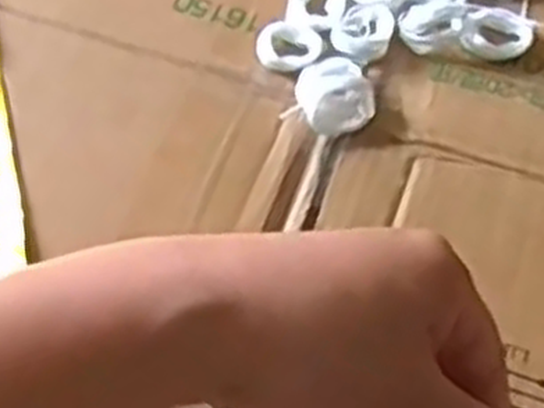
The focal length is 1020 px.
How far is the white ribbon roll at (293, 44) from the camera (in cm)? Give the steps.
Endpoints: (254, 47), (324, 47)
Physical span: about 3.1 cm
Apparent span = 324 - 254 = 70 px
Depth = focal length * physical span / apparent span = 1020 * 3.1 / 70 = 45.2 cm
